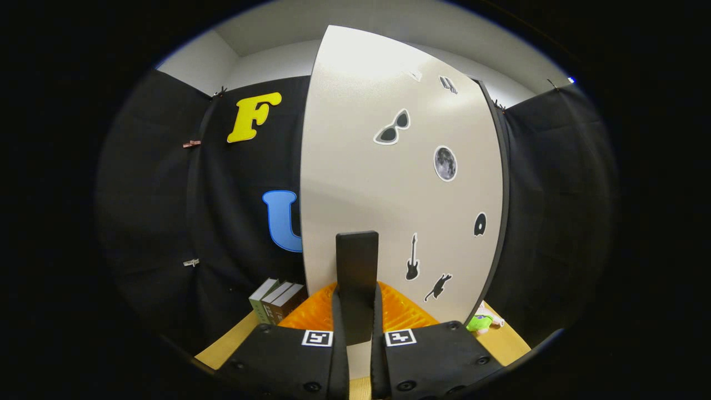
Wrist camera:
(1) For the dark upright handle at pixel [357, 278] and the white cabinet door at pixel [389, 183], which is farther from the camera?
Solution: the white cabinet door
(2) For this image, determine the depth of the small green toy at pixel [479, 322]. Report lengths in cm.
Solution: 30.8 cm
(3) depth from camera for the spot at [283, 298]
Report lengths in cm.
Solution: 40.0 cm
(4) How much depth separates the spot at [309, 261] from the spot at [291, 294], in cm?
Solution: 29.1 cm
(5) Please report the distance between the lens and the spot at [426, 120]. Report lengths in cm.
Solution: 17.4 cm
